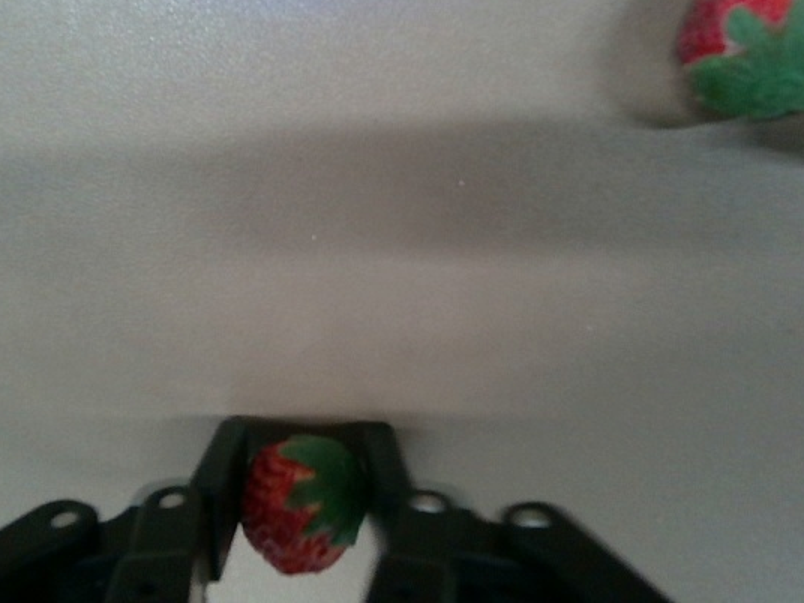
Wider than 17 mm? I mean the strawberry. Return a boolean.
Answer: true
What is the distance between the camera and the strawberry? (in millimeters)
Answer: 133
